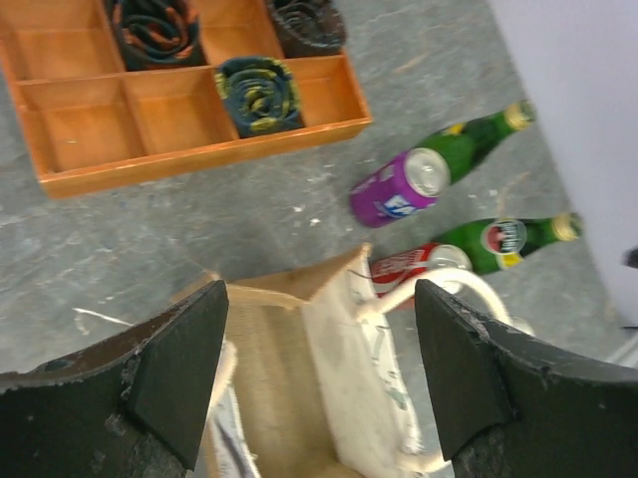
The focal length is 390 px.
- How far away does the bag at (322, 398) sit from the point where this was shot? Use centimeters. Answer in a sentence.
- The bag at (322, 398) lies at roughly 41.8 cm from the camera.
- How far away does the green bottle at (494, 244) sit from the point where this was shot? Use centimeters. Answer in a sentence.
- The green bottle at (494, 244) lies at roughly 42.6 cm from the camera.
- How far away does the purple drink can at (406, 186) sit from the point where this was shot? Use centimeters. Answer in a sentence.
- The purple drink can at (406, 186) lies at roughly 39.2 cm from the camera.
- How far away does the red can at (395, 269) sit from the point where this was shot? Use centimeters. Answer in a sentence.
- The red can at (395, 269) lies at roughly 42.1 cm from the camera.
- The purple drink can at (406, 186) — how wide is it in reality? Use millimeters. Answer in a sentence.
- The real width of the purple drink can at (406, 186) is roughly 60 mm.
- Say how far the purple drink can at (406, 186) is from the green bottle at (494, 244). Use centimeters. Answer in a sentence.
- The vector from the purple drink can at (406, 186) to the green bottle at (494, 244) has a length of 12.5 cm.
